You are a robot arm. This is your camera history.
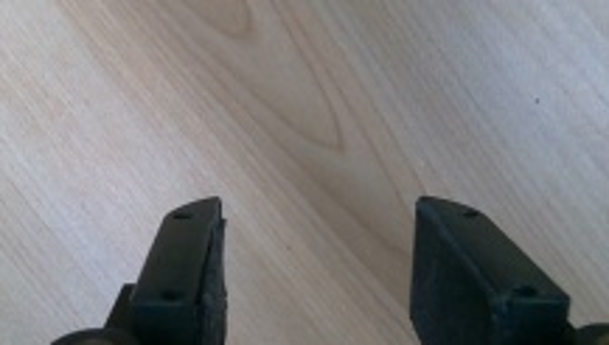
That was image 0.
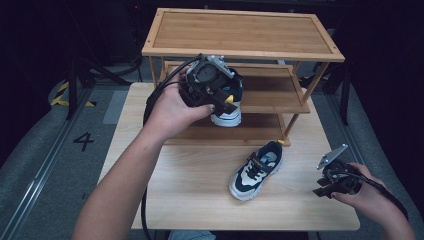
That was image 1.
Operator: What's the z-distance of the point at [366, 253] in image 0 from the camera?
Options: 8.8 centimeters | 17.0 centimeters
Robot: 17.0 centimeters
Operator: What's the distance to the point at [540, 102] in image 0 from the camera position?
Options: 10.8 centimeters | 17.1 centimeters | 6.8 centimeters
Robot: 17.1 centimeters
